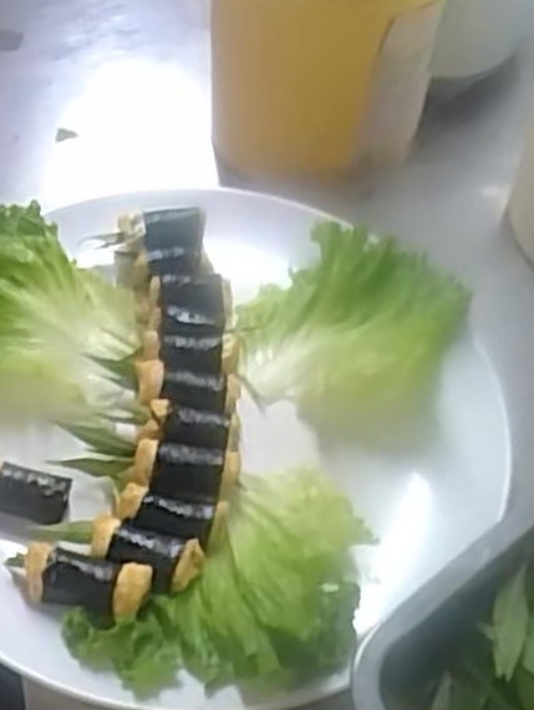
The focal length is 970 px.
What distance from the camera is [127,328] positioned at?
0.591 meters

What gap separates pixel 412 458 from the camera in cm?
58.4

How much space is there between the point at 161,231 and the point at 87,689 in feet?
0.964

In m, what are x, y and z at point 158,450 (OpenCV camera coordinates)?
(-0.059, 0.052, 0.518)

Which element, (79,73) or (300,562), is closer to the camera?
(300,562)

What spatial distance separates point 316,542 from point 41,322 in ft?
0.682

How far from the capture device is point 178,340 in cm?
57.3

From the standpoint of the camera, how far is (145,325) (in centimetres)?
58.5

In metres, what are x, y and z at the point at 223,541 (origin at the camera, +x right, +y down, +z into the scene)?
(-0.024, 0.097, 0.506)

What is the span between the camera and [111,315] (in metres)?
0.590

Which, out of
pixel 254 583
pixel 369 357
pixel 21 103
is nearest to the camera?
pixel 254 583

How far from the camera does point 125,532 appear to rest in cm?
48.7

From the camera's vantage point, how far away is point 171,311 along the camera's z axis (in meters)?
0.581

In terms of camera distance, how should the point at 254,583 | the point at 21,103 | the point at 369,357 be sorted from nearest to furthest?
the point at 254,583
the point at 369,357
the point at 21,103

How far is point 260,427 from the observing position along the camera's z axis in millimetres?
571

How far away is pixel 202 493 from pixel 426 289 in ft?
0.627

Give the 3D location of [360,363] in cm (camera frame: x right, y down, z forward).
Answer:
(5.1, 0.5, 55.3)

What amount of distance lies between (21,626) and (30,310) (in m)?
0.194

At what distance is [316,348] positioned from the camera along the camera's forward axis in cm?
58.8

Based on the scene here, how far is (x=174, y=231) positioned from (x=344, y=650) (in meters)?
0.287

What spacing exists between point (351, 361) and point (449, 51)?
1.118 ft

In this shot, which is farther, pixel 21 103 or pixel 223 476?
pixel 21 103
